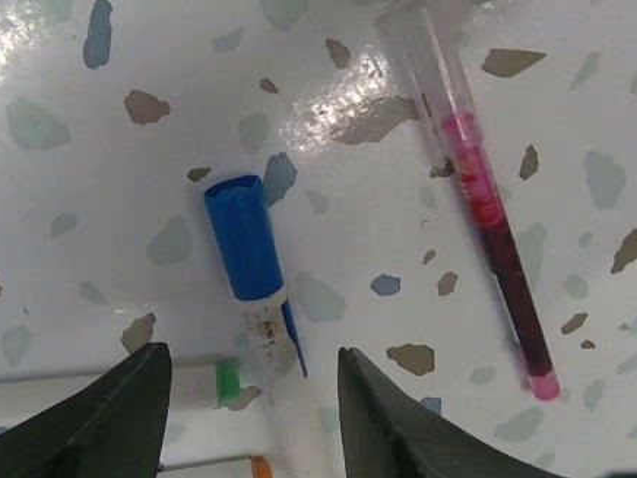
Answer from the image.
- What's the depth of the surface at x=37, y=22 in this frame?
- about 131 mm
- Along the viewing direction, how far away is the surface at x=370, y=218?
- about 170 mm
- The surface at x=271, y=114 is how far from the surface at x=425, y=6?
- about 48 mm
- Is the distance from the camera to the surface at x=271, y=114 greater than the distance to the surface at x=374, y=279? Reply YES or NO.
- NO
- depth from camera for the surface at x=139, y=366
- about 117 mm
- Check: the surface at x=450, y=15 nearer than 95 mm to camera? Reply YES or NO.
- NO
